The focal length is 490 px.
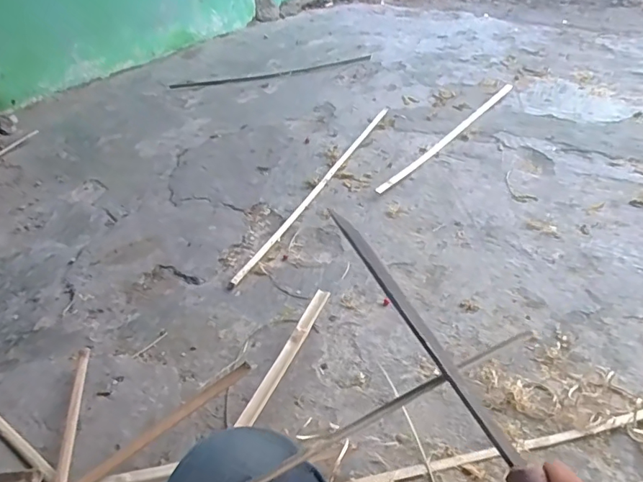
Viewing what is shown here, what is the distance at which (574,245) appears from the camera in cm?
124.9

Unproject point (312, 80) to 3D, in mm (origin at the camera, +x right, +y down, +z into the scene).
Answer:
(-43, -805, 2447)

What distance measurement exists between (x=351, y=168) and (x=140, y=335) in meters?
0.867

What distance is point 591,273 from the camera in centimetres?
115.3

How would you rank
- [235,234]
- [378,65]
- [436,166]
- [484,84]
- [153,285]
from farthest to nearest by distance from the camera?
[378,65], [484,84], [436,166], [235,234], [153,285]

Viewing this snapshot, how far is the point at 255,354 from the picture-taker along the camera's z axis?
40.66 inches

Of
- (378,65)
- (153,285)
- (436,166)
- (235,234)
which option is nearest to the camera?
(153,285)

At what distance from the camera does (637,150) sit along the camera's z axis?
162.2 centimetres

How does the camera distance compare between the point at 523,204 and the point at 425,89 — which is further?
the point at 425,89

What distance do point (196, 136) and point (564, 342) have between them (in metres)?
1.542

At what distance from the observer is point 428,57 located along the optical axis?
258.1cm

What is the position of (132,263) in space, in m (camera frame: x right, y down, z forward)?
(-0.506, 0.061, 1.315)

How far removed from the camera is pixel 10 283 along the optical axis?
1.337 metres

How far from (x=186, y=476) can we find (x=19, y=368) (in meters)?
0.878

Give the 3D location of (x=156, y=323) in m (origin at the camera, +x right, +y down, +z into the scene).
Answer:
(-0.386, 0.193, 1.146)

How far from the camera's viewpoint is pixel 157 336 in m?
1.119

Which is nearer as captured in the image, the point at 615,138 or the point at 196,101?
the point at 615,138

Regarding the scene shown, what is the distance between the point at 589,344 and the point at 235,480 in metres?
0.865

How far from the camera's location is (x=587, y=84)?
6.980 ft

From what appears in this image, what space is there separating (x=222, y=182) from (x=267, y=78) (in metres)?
1.125

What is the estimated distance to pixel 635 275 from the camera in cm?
114.8

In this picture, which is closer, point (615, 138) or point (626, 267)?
point (626, 267)

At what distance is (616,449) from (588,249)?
0.554 metres
